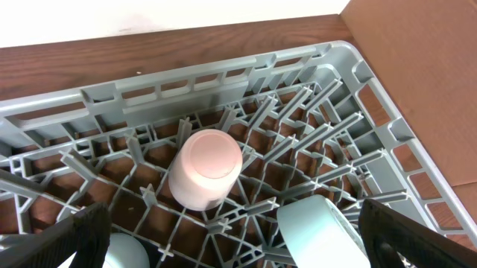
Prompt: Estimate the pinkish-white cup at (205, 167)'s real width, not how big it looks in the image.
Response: 5.7 centimetres

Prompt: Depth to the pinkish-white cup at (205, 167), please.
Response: 21.3 centimetres

